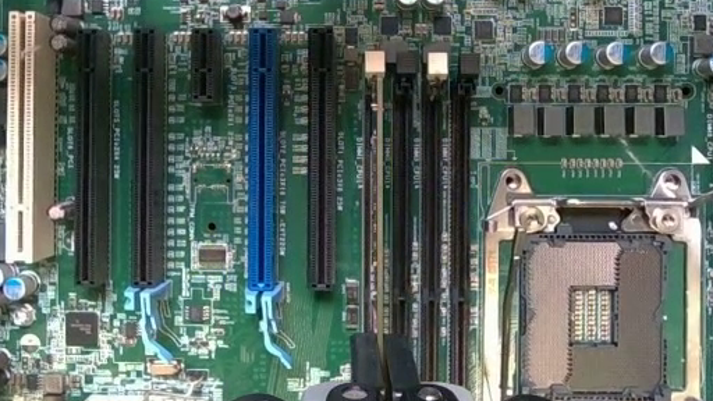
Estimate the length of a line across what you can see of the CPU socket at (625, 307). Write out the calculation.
Actual size ≈ 7.8 cm
Endpoints: (482, 307), (703, 307)
Size in the image = 703 − 482 = 221 px
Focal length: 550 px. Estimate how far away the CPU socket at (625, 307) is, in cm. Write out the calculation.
Depth = focal length × actual size / size in the image = 550 × 7.8 / 221 = 19.4 cm
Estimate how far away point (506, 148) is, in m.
0.195
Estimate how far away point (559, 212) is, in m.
0.193
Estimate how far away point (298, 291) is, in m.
0.196
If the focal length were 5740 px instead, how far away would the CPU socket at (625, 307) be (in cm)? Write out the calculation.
Depth = focal length × actual size / size in the image = 5740 × 7.8 / 221 = 202.6 cm
